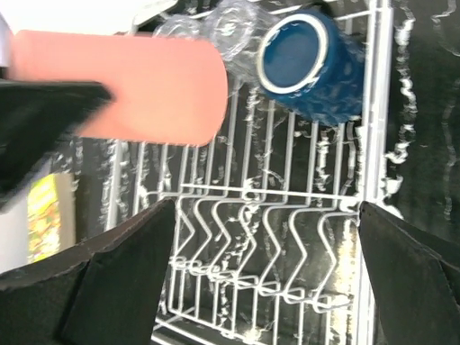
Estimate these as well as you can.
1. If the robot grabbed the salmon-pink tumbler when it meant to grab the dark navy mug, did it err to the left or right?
left
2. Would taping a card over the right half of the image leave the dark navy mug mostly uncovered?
no
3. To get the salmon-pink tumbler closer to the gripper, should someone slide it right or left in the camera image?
right
